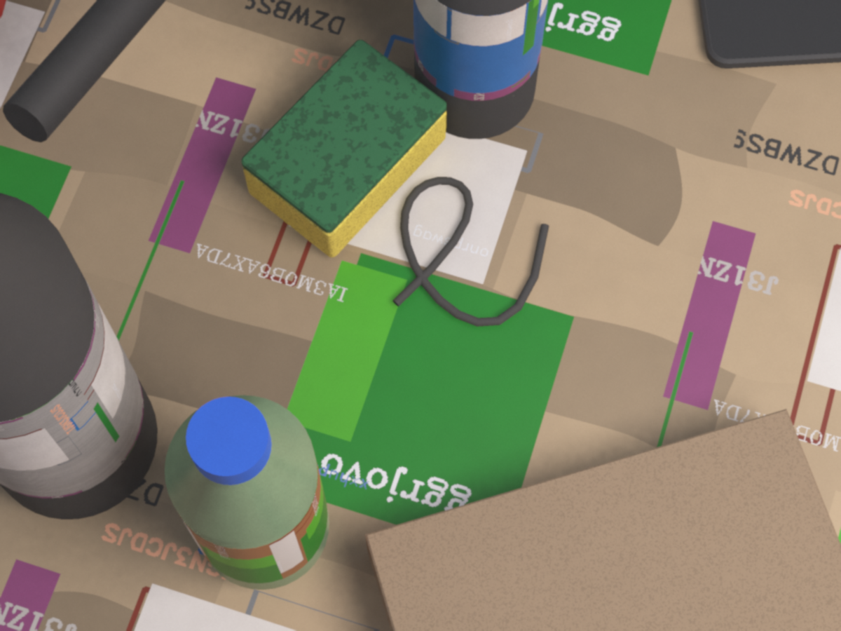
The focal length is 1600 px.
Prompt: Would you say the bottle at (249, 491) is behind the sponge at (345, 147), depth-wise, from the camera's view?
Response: No.

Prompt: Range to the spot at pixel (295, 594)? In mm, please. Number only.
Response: 705

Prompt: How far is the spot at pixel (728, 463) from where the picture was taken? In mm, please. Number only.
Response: 689

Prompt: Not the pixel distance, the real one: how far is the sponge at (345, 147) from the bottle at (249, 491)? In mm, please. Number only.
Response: 205

